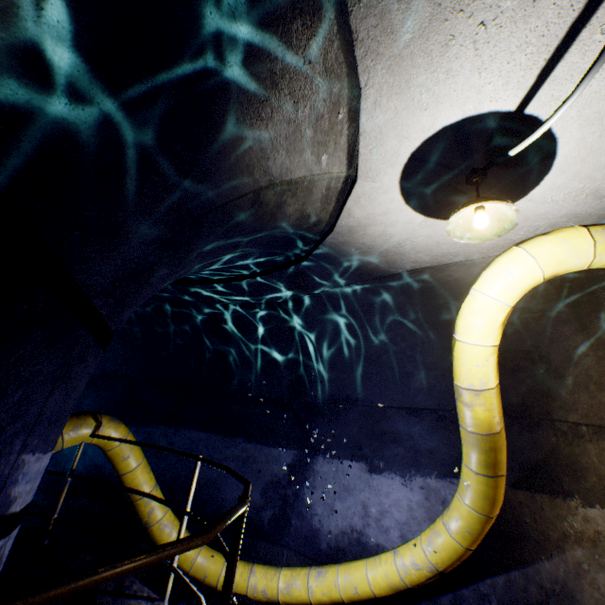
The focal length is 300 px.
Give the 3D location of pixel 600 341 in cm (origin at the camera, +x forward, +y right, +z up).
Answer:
(389, 383, -50)

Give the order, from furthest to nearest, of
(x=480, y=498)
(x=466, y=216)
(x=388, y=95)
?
(x=480, y=498) > (x=466, y=216) > (x=388, y=95)

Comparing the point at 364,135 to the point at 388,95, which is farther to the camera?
the point at 364,135

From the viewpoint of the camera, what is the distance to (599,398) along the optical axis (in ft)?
13.2

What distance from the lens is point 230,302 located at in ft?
19.4

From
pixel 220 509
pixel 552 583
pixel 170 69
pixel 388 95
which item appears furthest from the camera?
pixel 220 509

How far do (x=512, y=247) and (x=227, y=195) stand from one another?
2773 mm

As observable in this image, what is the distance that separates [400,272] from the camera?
4.18 m

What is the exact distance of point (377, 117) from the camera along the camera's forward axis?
216 centimetres

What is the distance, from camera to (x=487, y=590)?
3656 mm

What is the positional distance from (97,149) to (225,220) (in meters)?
1.12

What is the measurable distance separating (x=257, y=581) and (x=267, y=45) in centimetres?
627

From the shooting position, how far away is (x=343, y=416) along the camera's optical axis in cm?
569

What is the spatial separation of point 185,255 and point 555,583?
5495mm

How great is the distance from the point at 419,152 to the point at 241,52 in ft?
4.69

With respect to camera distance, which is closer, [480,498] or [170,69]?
[170,69]

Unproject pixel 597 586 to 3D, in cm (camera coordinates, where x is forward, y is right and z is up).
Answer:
(344, 336, -323)

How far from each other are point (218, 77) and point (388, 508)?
5663mm

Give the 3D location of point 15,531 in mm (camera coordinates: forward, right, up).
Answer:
(1989, -1887, -1507)

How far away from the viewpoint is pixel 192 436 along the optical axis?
22.6 feet

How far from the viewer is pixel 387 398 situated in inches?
205

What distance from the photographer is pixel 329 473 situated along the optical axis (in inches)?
217

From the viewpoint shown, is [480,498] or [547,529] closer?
[480,498]
